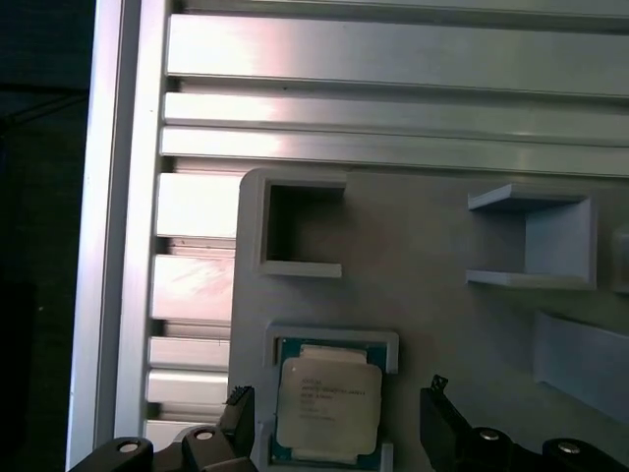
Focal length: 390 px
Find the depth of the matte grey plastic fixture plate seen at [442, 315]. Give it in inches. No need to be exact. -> 7 in.
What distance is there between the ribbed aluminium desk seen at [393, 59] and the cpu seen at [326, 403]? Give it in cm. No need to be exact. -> 16 cm.
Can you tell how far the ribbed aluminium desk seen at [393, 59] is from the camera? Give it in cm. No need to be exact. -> 19 cm.
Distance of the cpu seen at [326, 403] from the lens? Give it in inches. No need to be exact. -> 6 in.
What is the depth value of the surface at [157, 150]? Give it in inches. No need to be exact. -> 8 in.
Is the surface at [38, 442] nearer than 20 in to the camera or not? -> No.
